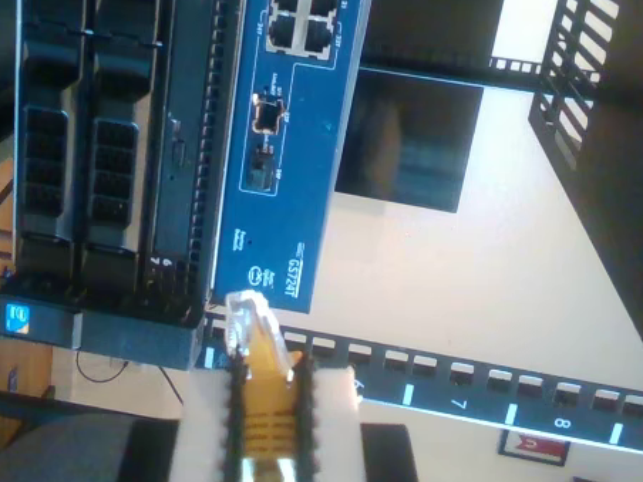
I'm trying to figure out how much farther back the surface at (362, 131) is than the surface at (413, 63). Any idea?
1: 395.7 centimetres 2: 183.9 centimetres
2
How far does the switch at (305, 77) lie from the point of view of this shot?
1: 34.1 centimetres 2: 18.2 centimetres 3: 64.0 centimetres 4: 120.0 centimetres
1
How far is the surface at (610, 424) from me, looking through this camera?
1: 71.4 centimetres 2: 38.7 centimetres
2
